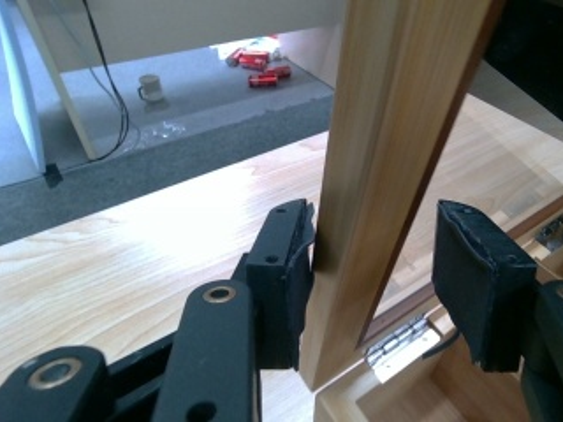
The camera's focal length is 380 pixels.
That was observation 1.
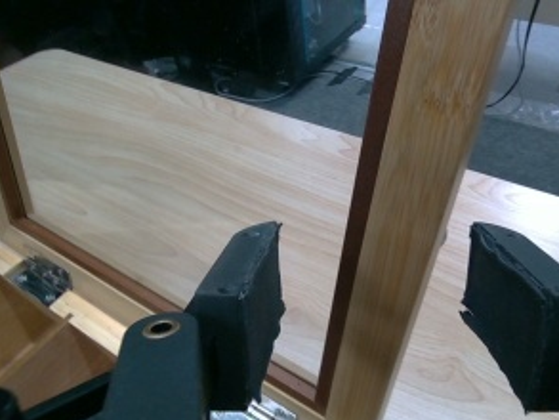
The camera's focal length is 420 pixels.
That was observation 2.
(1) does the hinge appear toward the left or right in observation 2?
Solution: left
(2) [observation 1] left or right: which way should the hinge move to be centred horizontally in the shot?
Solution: left
